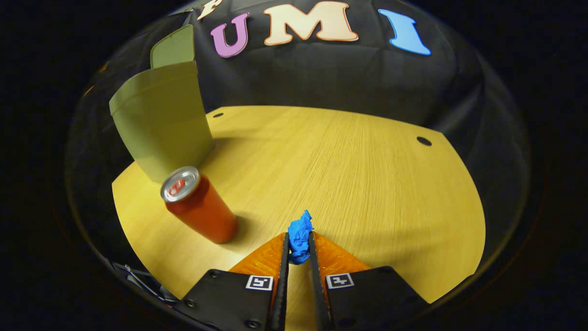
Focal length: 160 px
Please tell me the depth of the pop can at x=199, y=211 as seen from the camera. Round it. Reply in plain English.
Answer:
13 centimeters from the camera.
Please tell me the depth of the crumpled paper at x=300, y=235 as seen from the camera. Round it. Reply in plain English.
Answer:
13 centimeters from the camera.
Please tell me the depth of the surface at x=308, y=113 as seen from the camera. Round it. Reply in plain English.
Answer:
53 centimeters from the camera.
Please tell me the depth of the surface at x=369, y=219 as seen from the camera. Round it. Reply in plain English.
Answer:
20 centimeters from the camera.
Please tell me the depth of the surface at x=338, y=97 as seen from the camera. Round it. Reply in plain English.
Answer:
53 centimeters from the camera.
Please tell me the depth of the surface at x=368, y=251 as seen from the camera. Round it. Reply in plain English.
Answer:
16 centimeters from the camera.
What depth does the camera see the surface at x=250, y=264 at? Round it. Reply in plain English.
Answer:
The camera is 8 centimeters from the surface at x=250, y=264.
